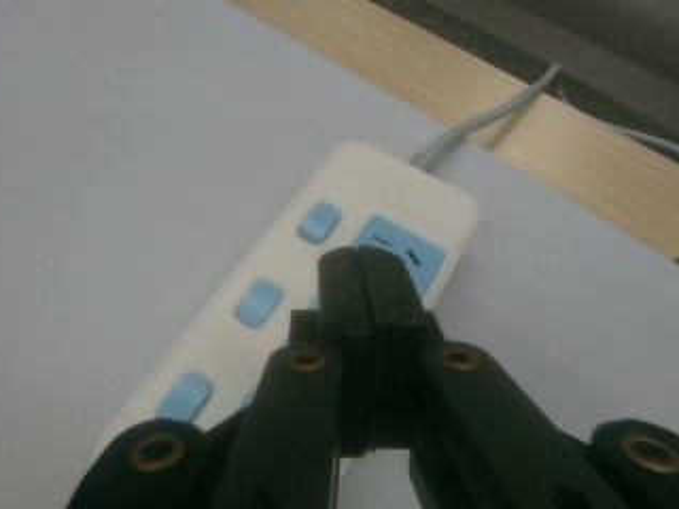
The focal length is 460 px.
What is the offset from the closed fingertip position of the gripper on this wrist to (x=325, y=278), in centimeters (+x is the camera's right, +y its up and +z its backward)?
(-0.6, 0.1, 1.5)

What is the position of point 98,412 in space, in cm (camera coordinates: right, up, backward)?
(-9.3, -6.1, -17.3)

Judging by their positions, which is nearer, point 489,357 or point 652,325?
point 489,357

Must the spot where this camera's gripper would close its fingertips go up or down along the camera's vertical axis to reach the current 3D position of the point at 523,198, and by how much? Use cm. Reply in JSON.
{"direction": "up", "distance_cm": 3.7}

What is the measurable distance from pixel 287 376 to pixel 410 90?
0.29 meters

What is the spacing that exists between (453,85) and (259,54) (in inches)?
5.38

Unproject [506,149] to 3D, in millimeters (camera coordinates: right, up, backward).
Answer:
(106, 67, -301)

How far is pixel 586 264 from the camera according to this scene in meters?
0.24

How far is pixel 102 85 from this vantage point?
25.2 cm

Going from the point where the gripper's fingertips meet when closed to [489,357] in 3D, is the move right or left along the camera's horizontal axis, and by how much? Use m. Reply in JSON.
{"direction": "right", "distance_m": 0.021}

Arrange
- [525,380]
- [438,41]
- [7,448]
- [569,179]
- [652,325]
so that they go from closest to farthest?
1. [7,448]
2. [525,380]
3. [652,325]
4. [569,179]
5. [438,41]

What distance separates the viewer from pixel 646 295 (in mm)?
232

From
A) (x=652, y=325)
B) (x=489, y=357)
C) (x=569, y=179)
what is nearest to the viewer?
(x=489, y=357)

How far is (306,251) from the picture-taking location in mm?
185

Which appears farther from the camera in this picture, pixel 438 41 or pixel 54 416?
pixel 438 41

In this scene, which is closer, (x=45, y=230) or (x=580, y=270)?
(x=45, y=230)

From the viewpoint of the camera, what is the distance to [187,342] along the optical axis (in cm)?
16.2

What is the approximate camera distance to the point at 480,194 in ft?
0.82

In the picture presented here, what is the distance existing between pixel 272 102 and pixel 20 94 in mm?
138

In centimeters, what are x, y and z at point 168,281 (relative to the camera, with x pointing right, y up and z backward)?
(-7.6, -1.2, -20.2)

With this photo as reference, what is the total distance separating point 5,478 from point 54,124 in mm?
172

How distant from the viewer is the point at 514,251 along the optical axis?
0.23 m

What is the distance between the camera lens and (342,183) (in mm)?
205

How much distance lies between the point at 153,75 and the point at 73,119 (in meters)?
0.05

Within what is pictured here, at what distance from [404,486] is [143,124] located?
216 millimetres

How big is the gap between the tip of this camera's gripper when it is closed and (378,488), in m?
0.10

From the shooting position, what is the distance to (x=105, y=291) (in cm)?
19.6
